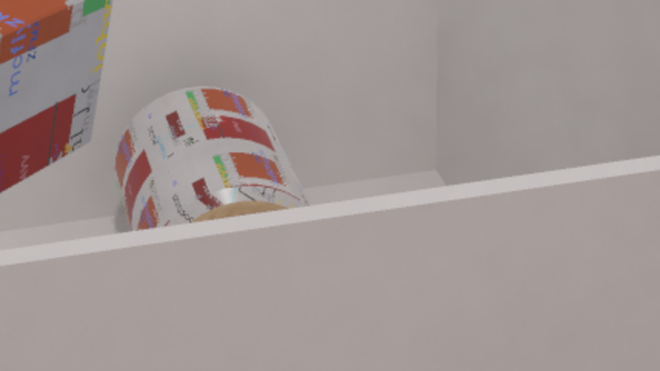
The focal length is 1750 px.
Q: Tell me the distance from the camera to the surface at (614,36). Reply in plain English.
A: Looking through the camera, the surface at (614,36) is about 24.8 inches away.
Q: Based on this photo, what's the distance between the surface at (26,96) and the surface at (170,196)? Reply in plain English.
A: The distance separating the surface at (26,96) and the surface at (170,196) is roughly 7.1 inches.
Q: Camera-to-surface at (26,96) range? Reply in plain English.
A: The camera sees the surface at (26,96) at a depth of 21.7 inches.
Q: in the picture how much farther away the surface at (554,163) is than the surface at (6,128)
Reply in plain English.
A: The additional distance from the camera to the surface at (554,163), beyond the surface at (6,128), is 6.4 inches.
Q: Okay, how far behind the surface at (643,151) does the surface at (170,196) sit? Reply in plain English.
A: The surface at (170,196) sits deeper in the scene than the surface at (643,151), by 4.3 inches.
